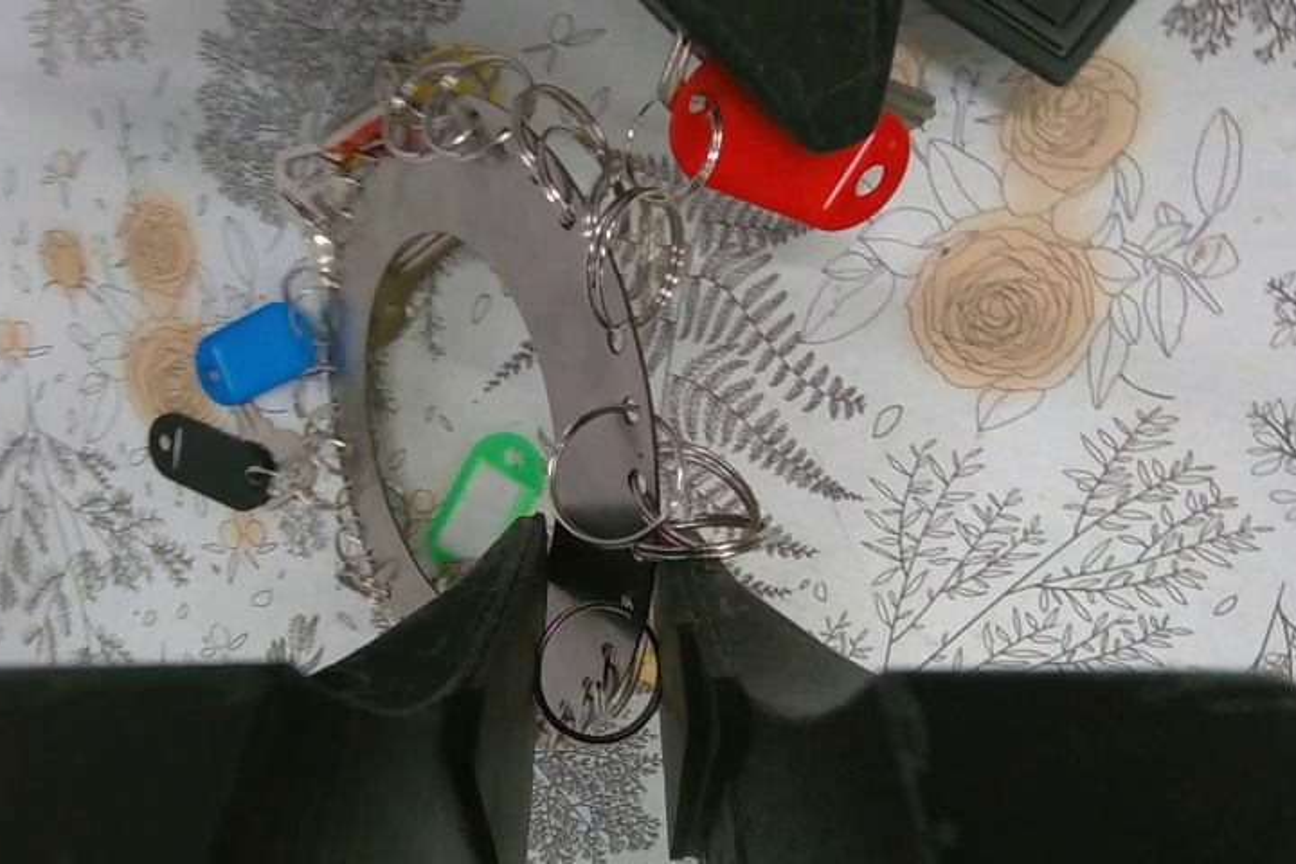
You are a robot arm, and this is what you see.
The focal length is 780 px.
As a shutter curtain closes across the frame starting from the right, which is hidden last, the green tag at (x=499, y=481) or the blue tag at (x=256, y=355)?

the blue tag

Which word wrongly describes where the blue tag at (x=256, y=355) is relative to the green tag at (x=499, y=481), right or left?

right

